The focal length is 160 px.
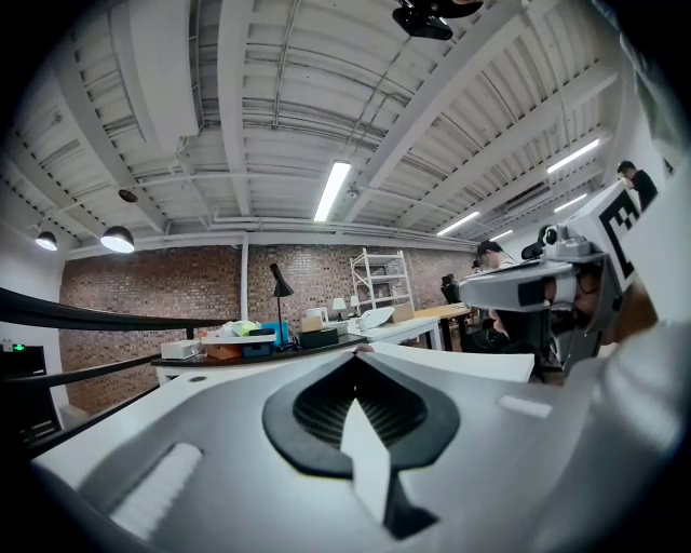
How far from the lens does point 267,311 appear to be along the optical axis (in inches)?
105.71

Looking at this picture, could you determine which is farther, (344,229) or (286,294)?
(344,229)

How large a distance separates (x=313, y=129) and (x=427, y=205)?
251.5cm

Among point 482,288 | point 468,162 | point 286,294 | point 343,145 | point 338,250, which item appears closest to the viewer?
point 482,288

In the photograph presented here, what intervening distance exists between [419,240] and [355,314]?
3.134 m

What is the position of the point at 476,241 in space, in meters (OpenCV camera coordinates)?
(4.690, -1.131, 5.035)

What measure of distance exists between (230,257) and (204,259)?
1.691 feet

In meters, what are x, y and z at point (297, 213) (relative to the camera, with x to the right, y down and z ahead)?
(-1.049, -1.210, 3.156)

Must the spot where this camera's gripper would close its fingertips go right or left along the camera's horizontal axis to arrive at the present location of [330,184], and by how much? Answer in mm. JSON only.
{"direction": "left", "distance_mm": 220}

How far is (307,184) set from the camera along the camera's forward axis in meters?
2.453

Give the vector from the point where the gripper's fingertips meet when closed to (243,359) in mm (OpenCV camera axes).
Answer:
(-520, 371, 549)

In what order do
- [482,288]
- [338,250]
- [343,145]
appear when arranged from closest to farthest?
1. [482,288]
2. [343,145]
3. [338,250]

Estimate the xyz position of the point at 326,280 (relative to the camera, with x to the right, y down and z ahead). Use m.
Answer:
(-0.445, 0.163, 3.268)

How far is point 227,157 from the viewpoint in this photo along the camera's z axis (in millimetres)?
1373

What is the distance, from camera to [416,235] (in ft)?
13.879

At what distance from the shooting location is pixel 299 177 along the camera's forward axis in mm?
1952

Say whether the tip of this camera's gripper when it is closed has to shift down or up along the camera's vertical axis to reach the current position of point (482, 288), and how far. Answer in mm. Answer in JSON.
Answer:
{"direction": "up", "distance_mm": 40}

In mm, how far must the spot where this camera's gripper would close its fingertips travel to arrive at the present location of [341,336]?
1037

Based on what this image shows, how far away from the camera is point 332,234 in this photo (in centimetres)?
355.8

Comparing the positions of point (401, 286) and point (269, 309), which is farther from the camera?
point (401, 286)

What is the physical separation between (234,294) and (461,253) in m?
7.108

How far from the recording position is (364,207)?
3.314 meters

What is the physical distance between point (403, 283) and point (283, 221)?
9.370 ft

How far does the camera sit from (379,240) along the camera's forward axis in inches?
158.43

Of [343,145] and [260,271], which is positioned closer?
[343,145]

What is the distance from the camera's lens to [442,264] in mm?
4864

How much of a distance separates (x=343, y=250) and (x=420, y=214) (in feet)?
6.317
